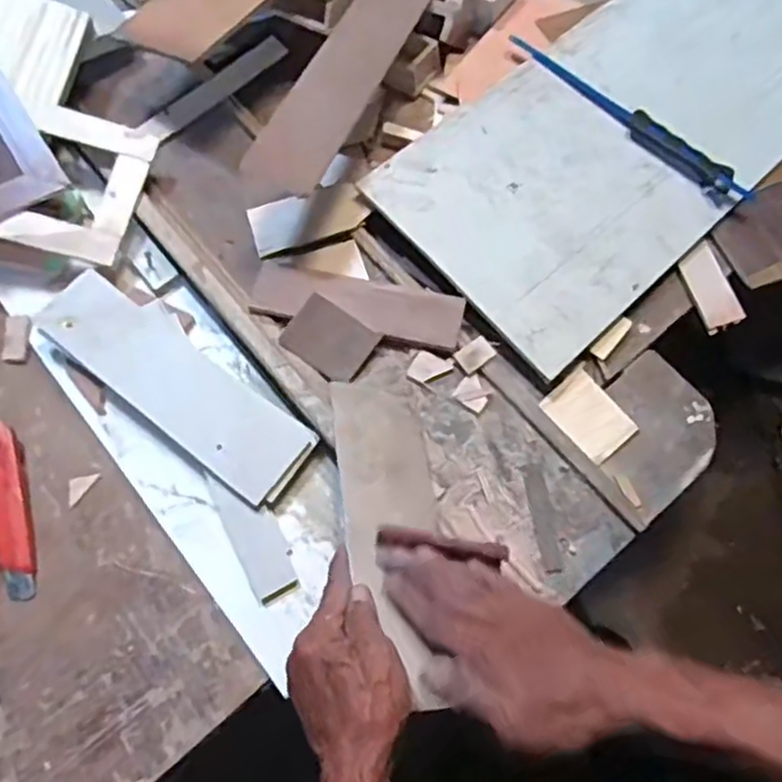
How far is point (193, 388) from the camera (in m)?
0.58
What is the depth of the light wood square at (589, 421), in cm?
61.3
